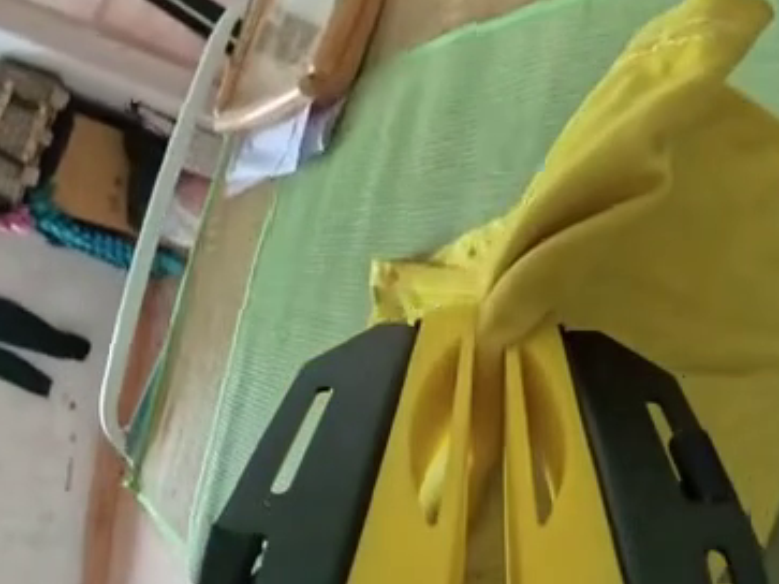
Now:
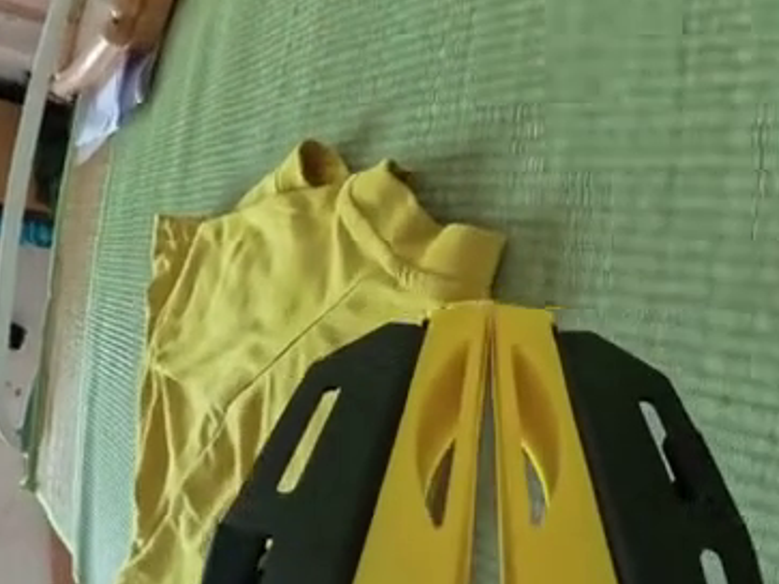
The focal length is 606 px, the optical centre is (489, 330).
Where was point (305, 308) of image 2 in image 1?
hidden
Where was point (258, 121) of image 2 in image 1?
[475, 187]
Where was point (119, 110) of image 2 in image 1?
[298, 155]
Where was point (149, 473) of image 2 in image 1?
hidden
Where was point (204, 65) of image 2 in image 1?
[404, 130]
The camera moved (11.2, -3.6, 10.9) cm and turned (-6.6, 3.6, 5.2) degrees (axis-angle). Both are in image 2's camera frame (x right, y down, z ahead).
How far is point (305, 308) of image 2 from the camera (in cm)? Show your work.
Same point in image 1: hidden, so can't triangulate
Depth by eye ≈ 32.1 cm
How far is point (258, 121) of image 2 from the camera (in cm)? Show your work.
Same point in image 1: (475, 187)
Lens distortion: too large to triangulate
Depth by eye ≈ 42.3 cm
